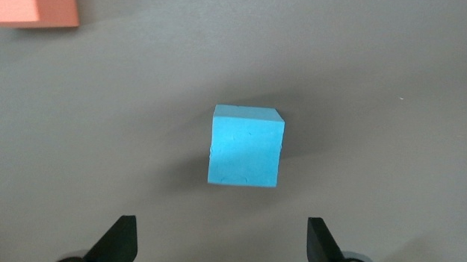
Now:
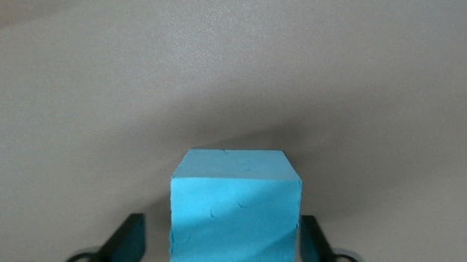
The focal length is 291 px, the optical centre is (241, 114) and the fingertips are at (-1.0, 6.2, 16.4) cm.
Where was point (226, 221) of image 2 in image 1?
[241, 142]
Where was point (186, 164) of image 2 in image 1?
[218, 111]
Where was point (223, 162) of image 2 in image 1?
[240, 111]
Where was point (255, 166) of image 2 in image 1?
[259, 114]
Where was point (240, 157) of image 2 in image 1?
[250, 109]
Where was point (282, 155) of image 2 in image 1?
[274, 110]
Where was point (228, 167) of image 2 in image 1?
[243, 114]
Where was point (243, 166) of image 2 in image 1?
[252, 113]
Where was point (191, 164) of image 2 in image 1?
[221, 111]
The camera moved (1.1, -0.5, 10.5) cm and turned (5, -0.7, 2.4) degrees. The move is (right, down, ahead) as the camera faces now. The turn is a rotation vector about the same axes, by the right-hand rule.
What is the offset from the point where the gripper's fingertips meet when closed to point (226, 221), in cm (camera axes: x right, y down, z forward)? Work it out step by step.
Same point in image 1: (241, 142)
Lens distortion: small
Without the rotation = (241, 142) rotated by (-5, 0.7, -2.4) degrees = (246, 168)
Parallax in y = 168 − 221 = -53 px
Pixels from centre = 168 − 114 = 54 px
Depth = (focal length × move down − pixels from centre × move ahead) / parallax = (291 × (-0.5) − 54 × 10.5) / (-53) = (-145.5 − 567) / (-53) = -712.5 / (-53) = 13.4 cm
Right of the camera = (x − centre x) × depth / focal length = (226 − 241) × 13.4 / 291 = -0.7 cm
Down from the camera = (y − centre y) × depth / focal length = (221 − 114) × 13.4 / 291 = 4.9 cm
From the fingertips = (right, down, depth) − fingertips = (-0.7, 4.9, 13.4) − (-1.0, 6.2, 16.4) = (0.3, -1.3, -3.0) cm
Between the fingers? maybe
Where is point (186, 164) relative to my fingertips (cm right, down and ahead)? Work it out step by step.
Same point in image 1: (218, 111)
Lens distortion: small
Without the rotation = (218, 111) rotated by (-5, 0.7, -2.4) degrees = (222, 137)
Parallax in x = 222 − 186 = 36 px
Pixels from centre = 222 − 241 = -19 px
Depth = (focal length × move right − pixels from centre × move ahead) / parallax = (291 × 1.1 − (-19) × 10.5) / 36 = (320.1 − (-199.5)) / 36 = 519.6 / 36 = 14.4 cm
Right of the camera = (x − centre x) × depth / focal length = (186 − 241) × 14.4 / 291 = -2.7 cm
Down from the camera = (y − centre y) × depth / focal length = (164 − 114) × 14.4 / 291 = 2.5 cm
From the fingertips = (right, down, depth) − fingertips = (-2.7, 2.5, 14.4) − (-1.0, 6.2, 16.4) = (-1.7, -3.7, -2.0) cm
Between the fingers? no
